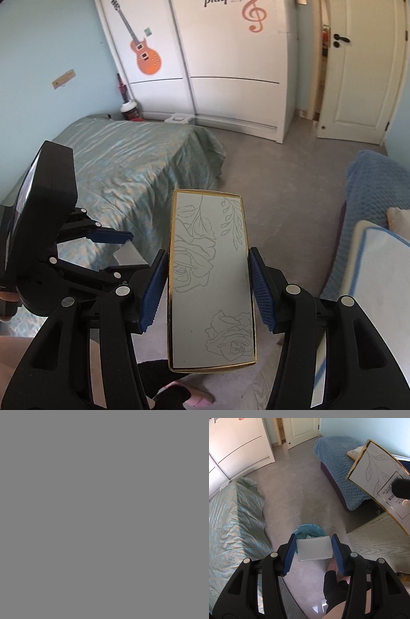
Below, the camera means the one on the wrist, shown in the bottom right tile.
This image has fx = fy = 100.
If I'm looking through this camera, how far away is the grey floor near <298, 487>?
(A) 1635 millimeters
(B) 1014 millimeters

B

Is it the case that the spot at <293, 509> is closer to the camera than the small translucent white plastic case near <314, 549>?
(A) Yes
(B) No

B

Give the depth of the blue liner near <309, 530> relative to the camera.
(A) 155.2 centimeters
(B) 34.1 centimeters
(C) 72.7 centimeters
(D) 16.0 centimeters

C

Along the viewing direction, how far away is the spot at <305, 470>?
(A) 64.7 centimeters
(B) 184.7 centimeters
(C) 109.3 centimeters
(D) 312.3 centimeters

C

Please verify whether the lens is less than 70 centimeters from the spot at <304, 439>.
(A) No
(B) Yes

A

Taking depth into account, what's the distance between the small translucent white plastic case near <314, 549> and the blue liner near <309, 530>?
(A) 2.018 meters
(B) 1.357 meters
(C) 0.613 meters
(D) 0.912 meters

C

